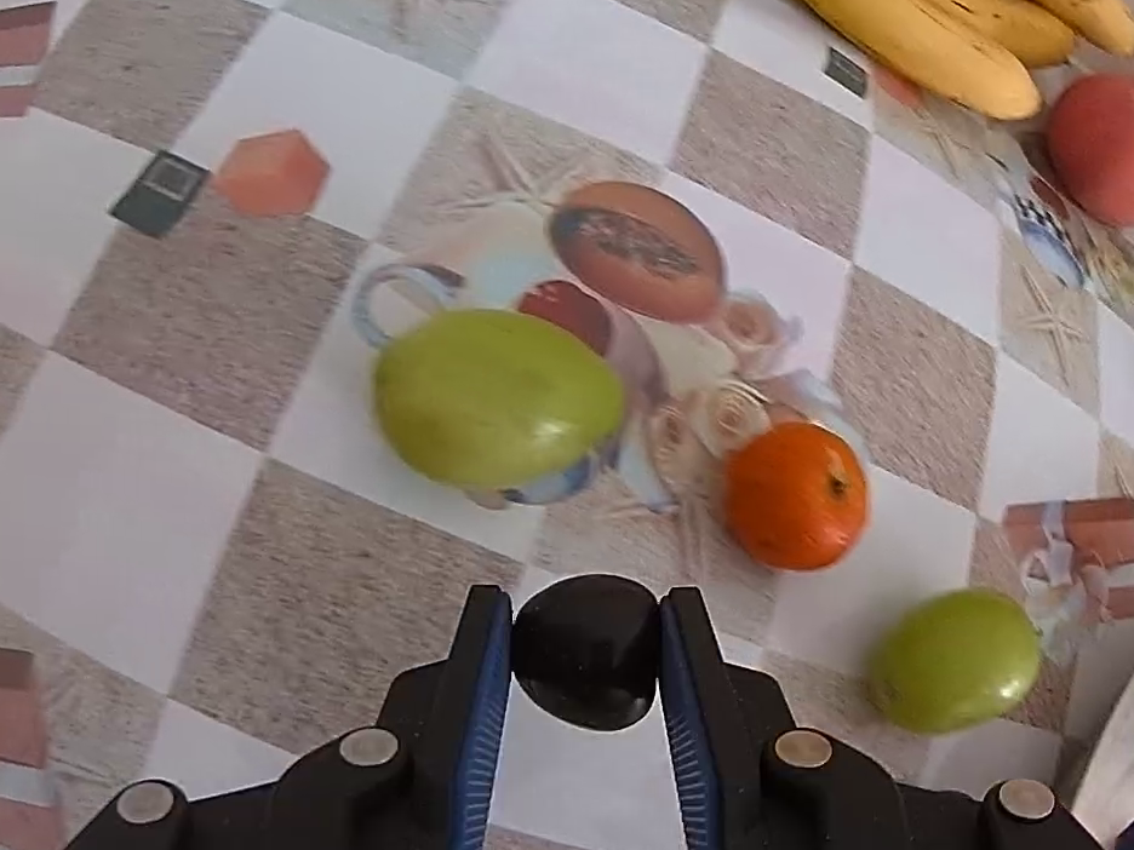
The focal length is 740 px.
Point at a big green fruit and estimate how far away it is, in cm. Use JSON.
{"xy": [491, 402], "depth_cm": 14.7}
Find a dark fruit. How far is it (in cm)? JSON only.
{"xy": [585, 648], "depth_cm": 11.4}
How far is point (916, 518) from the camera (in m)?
0.21
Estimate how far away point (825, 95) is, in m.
0.25
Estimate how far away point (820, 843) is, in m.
0.06
